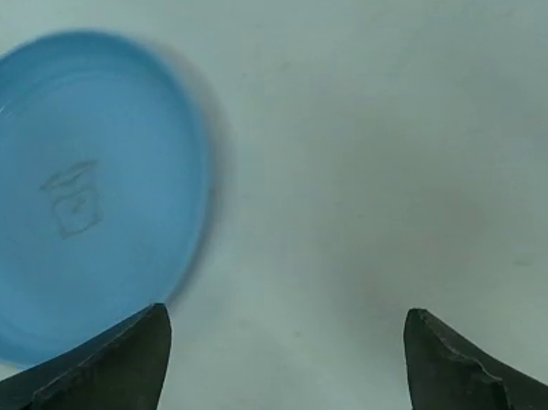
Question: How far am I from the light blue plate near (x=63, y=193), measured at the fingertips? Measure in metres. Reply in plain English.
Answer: Around 0.243m, I'd say.

